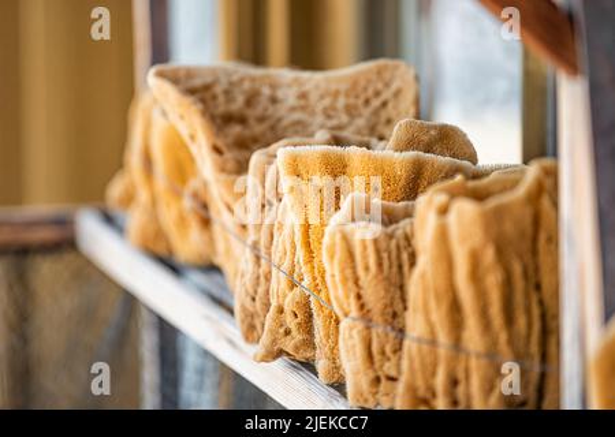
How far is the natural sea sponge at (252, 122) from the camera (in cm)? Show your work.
Edges: (151, 94), (419, 94)
Physical size ≈ 24.0 cm
Size in the image = 419 - 151 = 268 px
Focal length ≈ 1680 px
Depth = focal length × physical size / size in the image = 1680 × 24.0 / 268 = 150.4 cm
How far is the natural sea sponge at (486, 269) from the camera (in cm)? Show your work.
Edges: (477, 178), (476, 409)
Physical size ≈ 15.2 cm
Size in the image = √((477 - 476)² + (409 - 178)²) = 231 px
Depth = focal length × physical size / size in the image = 1680 × 15.2 / 231 = 110.5 cm
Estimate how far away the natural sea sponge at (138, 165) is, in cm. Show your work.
Edges: (142, 90), (162, 255)
Physical size ≈ 18.3 cm
Size in the image = √((162 - 142)² + (255 - 90)²) = 166 px
Depth = focal length × physical size / size in the image = 1680 × 18.3 / 166 = 185.2 cm
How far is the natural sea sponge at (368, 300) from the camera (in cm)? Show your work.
Edges: (365, 195), (365, 408)
Physical size ≈ 14.7 cm
Size in the image = 408 - 195 = 213 px
Depth = focal length × physical size / size in the image = 1680 × 14.7 / 213 = 115.9 cm
